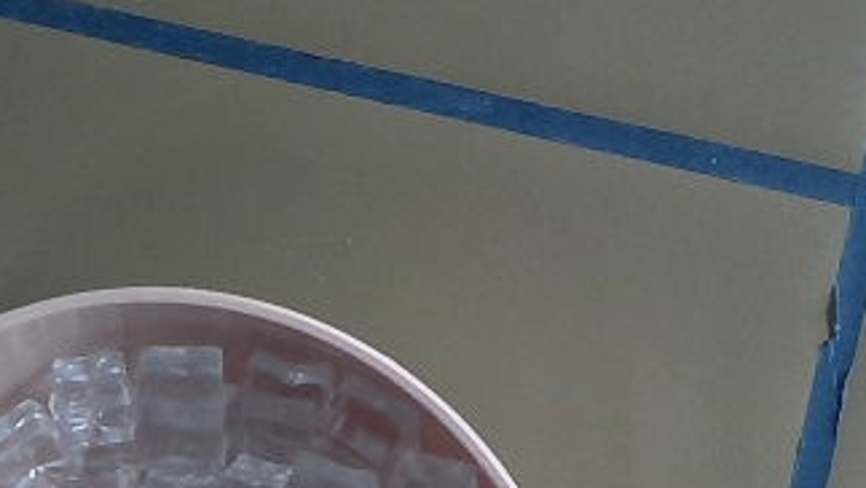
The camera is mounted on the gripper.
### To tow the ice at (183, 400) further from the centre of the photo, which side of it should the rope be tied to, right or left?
left

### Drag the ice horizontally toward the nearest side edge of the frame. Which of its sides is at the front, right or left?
left

